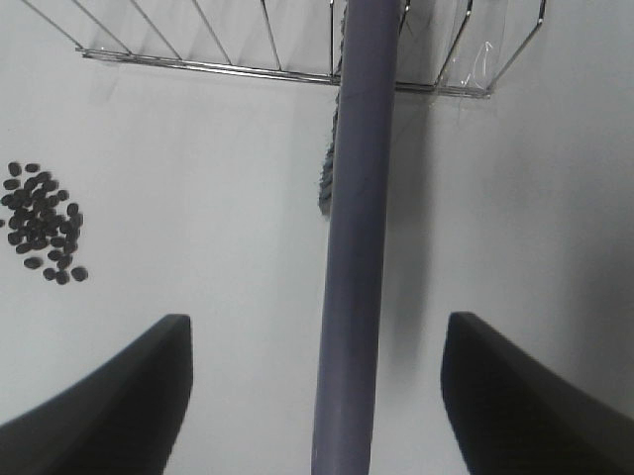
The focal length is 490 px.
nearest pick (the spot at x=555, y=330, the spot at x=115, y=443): the spot at x=115, y=443
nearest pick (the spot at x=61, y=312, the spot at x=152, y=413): the spot at x=152, y=413
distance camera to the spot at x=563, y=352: 34.9 centimetres
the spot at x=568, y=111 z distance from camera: 34.8 centimetres
